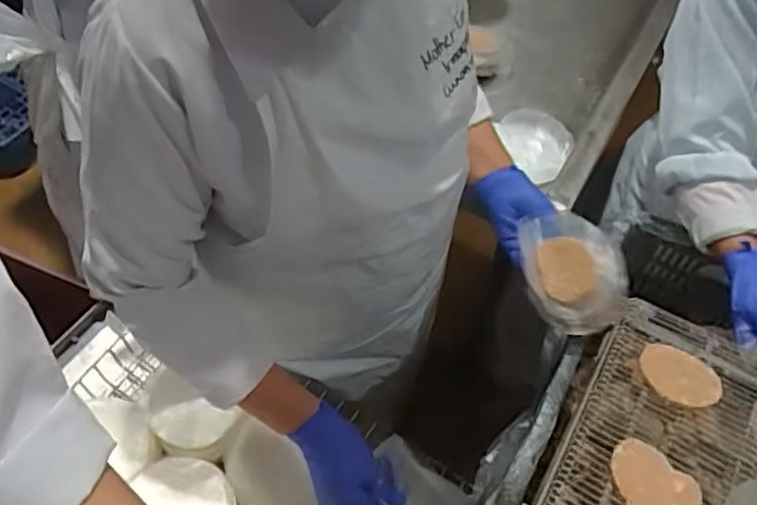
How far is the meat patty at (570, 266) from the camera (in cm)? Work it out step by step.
Edge pixels: (567, 236), (567, 304)
True size ≈ 7.9 cm
Size in the image = 304 − 236 = 68 px
Focal length ≈ 630 px
Distance = focal length × true size / size in the image = 630 × 7.9 / 68 = 73.2 cm
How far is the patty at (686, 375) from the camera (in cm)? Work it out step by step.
Edge pixels: (639, 357), (720, 398)
True size ≈ 8.7 cm
Size in the image = √((720 − 639)² + (398 − 357)²) = 91 px
Distance = focal length × true size / size in the image = 630 × 8.7 / 91 = 60.2 cm
